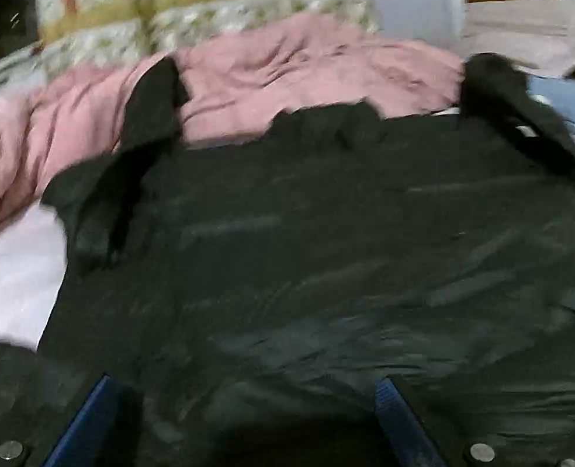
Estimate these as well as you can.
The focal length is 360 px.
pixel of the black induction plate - black induction plate not found
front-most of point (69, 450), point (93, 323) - point (69, 450)
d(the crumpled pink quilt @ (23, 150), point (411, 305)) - 590mm
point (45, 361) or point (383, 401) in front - point (383, 401)
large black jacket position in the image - (362, 250)
